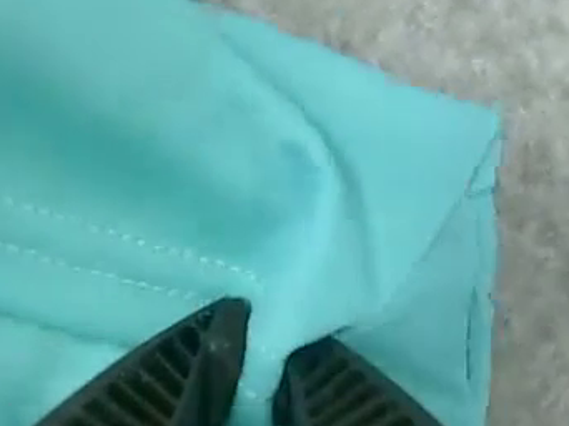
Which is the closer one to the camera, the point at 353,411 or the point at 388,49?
the point at 353,411

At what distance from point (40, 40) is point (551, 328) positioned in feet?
0.36

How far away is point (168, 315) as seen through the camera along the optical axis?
5.14 inches

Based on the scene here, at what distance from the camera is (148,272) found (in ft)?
0.43

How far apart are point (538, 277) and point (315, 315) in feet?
0.18

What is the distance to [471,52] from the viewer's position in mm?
155

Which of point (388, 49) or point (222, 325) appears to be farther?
point (388, 49)

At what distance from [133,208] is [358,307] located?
4.2 centimetres

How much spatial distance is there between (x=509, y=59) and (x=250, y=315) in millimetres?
78

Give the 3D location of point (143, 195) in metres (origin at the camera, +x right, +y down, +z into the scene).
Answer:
(-0.024, -0.003, 0.130)

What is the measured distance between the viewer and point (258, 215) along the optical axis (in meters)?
0.13

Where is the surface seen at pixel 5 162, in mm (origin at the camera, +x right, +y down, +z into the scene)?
(-47, -9, 127)

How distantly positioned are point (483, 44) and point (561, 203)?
0.120ft

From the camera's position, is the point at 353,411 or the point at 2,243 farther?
the point at 2,243

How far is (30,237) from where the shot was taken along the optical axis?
0.420 feet

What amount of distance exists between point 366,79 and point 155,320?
5.7cm

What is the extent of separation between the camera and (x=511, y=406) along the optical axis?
148 millimetres

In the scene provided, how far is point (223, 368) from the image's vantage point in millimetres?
118

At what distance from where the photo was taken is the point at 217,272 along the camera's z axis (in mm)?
132

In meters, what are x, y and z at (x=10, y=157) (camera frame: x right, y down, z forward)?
(-0.046, -0.009, 0.127)

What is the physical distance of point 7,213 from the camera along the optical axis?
127 millimetres
